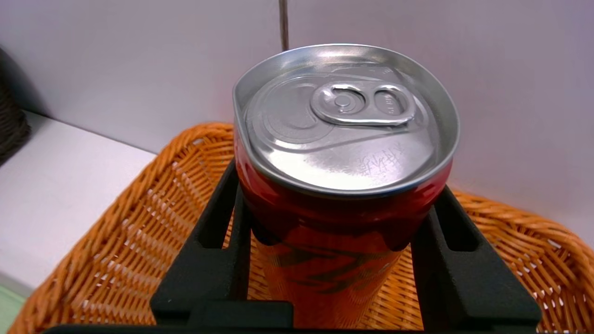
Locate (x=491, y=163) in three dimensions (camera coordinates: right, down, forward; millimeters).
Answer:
(121, -3, 189)

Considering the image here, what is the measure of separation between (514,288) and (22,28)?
1.288 ft

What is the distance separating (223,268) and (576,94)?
0.578 ft

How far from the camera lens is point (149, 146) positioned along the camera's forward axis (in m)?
0.343

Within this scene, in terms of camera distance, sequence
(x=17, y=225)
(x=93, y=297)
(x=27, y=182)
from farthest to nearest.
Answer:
(x=27, y=182)
(x=17, y=225)
(x=93, y=297)

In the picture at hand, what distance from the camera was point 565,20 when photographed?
0.409 ft

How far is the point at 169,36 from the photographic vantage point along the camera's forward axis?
211 millimetres

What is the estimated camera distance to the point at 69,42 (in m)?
0.259

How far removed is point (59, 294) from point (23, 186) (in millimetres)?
229

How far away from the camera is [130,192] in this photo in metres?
0.210

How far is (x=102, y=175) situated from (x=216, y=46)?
22.8 centimetres

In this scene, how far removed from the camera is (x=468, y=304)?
6.6cm

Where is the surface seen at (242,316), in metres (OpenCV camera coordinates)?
(-0.012, 0.031, 0.063)

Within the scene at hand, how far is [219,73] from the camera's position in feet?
0.722

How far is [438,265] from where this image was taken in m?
0.080

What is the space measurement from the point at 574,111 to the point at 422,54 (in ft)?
0.260

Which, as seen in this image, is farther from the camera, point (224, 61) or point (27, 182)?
point (27, 182)

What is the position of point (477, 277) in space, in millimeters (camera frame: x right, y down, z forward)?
(43, 26, 73)

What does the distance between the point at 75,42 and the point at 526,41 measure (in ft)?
1.061

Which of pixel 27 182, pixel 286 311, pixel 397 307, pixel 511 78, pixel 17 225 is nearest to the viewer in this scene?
pixel 286 311

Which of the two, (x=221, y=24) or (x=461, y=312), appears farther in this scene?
(x=221, y=24)

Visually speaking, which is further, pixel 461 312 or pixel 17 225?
pixel 17 225

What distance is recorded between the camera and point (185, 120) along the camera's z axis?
0.280 metres
